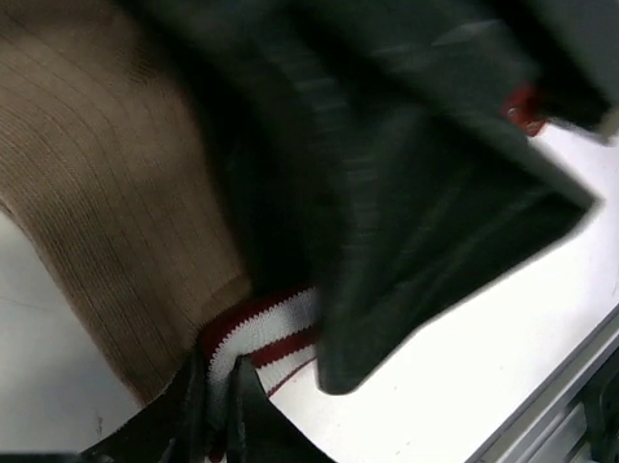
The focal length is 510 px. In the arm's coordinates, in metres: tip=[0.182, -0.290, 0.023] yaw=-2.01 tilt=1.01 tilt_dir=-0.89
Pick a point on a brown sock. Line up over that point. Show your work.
Brown sock: at (39, 92)
Where the gripper would land: (196, 360)
Error right in the picture: about -0.050 m
Error up in the picture: about 0.073 m
Picture right, in the arm's axes = (cos(yaw), sin(yaw)) = (cos(-2.01), sin(-2.01)) = (-0.425, -0.905)
Picture up, in the arm's axes = (-sin(yaw), cos(yaw)) = (0.905, -0.425)
Move = error right * picture right + error up * picture up = -0.050 * (-0.425, -0.905) + 0.073 * (0.905, -0.425) = (0.087, 0.014) m
Target = tip + move = (0.182, -0.290) + (0.087, 0.014) = (0.269, -0.276) m
Length of the move = sqrt(0.087^2 + 0.014^2) = 0.088 m
Lined up to begin with (within 0.02 m)? 0.088 >= 0.02, so no
